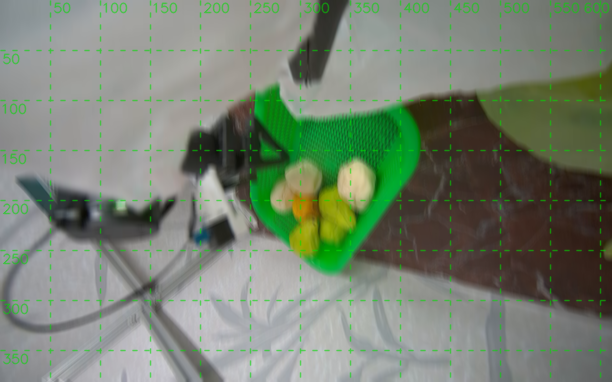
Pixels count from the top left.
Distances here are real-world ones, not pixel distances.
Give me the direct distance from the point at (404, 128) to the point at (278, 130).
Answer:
Approximately 25.2 cm.
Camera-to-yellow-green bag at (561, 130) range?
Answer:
Approximately 15.7 cm.
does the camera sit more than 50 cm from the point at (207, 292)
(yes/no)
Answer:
Yes.
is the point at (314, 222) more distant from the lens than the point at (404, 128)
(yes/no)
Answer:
Yes.
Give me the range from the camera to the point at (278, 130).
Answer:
Approximately 42.8 cm.
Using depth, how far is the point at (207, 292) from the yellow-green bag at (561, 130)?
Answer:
Approximately 79.5 cm.
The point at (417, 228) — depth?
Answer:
Approximately 40.7 cm.
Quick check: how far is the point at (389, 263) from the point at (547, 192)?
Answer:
Approximately 29.2 cm.
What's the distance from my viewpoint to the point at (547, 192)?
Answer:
Approximately 27.4 cm.
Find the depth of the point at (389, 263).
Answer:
Approximately 49.1 cm.
